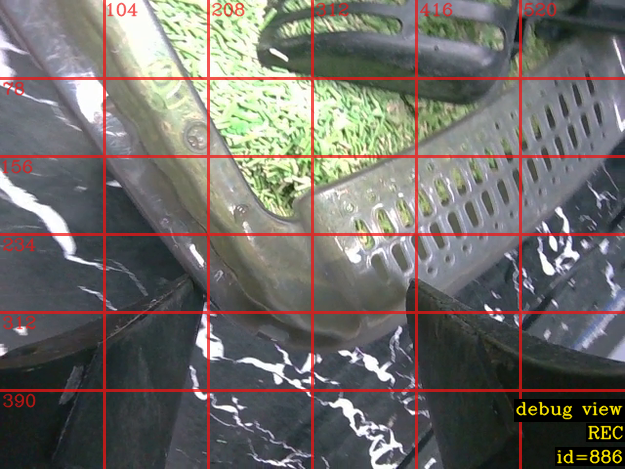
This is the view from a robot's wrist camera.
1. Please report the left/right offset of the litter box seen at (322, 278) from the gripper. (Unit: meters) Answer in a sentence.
That's 0.008 meters to the right.
